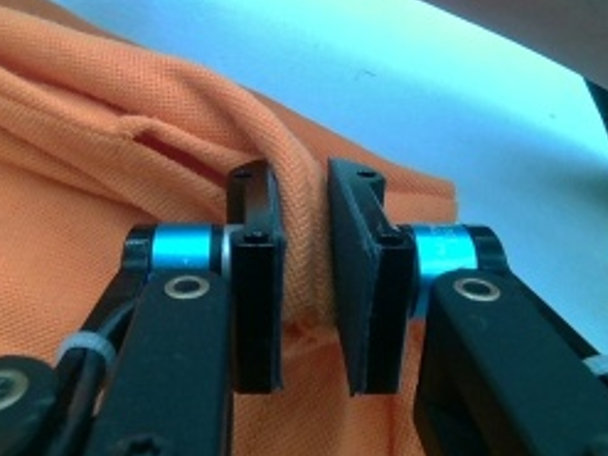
Say the depth of point column 584, row 264.
approx. 18.3 centimetres

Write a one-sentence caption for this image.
A black two-fingered gripper pinches a fold of fabric above a pale surface.

camera to the cloth seen at column 304, row 240 distance pls
approx. 10.8 centimetres

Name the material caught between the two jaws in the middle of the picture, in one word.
Cloth

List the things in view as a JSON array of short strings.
["orange cloth", "black gripper with blue parts", "pale surface"]

Compare the depth of point column 210, row 11 and point column 520, row 373; which is closer to the camera?
point column 520, row 373

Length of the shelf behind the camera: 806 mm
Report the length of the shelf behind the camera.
806 mm

